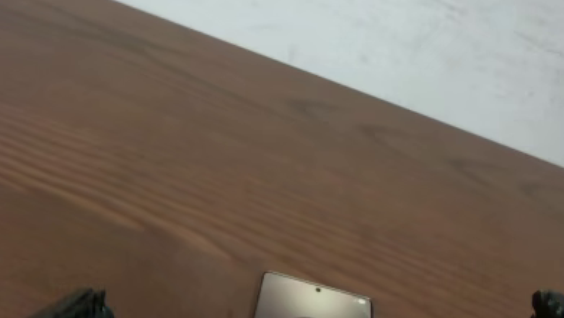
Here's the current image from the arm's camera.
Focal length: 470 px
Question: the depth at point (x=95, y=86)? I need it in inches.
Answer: Its depth is about 17.4 inches.

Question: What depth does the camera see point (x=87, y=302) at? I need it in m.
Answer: It's roughly 0.090 meters from the lens.

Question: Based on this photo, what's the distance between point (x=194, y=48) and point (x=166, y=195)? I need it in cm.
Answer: Straight line: 26.2 centimeters.

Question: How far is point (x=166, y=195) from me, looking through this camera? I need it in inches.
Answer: It's about 13.9 inches away.

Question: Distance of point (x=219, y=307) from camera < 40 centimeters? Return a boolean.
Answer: true

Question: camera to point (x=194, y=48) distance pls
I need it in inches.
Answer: 22.2 inches or so.

